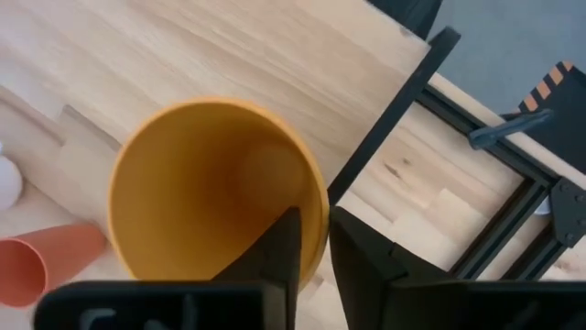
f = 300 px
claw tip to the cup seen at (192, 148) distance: 0.07 m
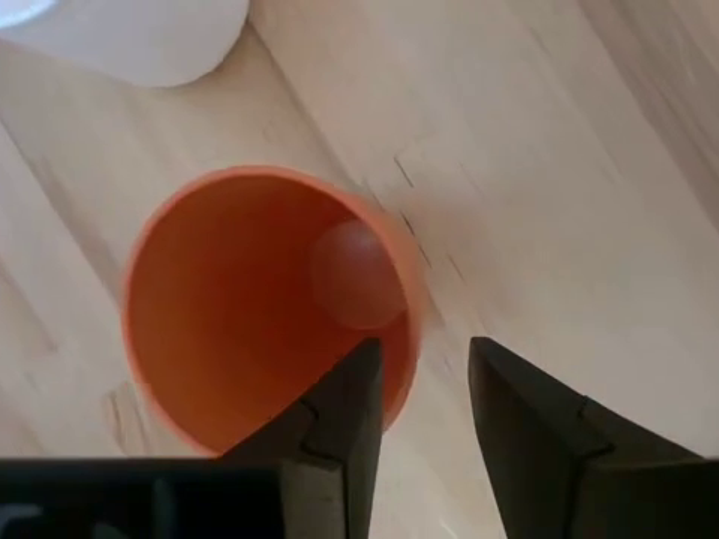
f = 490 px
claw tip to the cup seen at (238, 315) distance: 0.08 m
